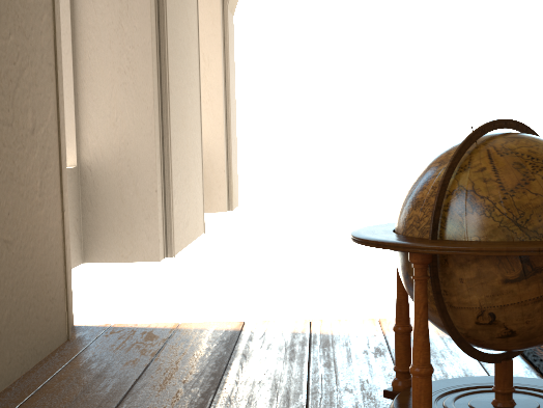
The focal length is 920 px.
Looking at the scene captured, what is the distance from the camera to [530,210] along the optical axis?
11.0 feet

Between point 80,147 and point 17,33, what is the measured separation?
5.28 meters

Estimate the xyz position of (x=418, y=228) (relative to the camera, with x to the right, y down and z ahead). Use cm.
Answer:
(58, 10, 357)

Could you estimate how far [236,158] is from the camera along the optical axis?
67.2ft

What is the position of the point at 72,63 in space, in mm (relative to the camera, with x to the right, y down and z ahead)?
(-2284, -1605, 10785)

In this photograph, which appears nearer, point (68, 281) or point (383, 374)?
point (383, 374)

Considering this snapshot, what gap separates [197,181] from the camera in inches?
543

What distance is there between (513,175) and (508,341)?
0.65 meters

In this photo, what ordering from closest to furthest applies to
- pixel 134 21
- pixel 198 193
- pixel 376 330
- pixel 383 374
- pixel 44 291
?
pixel 383 374, pixel 44 291, pixel 376 330, pixel 134 21, pixel 198 193

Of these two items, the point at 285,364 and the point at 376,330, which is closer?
the point at 285,364

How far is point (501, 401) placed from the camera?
3.80 m

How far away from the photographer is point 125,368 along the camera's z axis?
5718mm

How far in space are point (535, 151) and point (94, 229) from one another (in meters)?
8.10

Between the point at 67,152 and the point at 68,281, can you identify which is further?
the point at 67,152

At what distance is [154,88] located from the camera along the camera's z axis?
35.8 ft

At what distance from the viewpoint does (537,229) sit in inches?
131

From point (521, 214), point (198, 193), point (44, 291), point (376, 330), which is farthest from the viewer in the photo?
point (198, 193)

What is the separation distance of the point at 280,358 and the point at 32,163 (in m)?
2.00

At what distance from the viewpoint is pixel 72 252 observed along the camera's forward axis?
10.6 m

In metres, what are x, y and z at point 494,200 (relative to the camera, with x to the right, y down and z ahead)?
(0.83, -0.01, 3.39)

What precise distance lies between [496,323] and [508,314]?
0.07m

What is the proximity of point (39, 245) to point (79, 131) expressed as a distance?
5.05 meters

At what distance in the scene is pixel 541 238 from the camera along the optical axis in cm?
334
